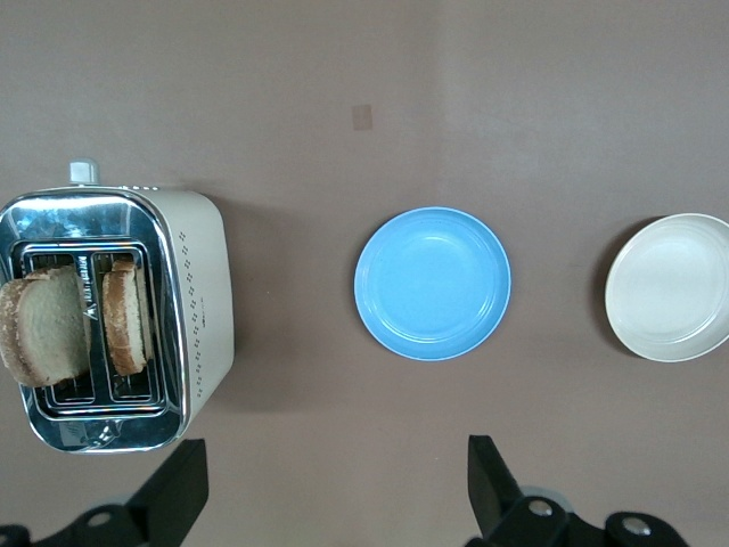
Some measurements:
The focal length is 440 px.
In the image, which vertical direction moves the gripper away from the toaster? down
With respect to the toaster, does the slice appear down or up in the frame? down
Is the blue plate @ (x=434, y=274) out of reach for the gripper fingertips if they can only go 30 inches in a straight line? no
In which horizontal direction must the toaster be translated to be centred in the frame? right
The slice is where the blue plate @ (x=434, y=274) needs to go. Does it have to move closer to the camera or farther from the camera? closer
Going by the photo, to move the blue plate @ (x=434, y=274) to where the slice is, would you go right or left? left
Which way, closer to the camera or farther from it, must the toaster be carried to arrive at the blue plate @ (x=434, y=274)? farther
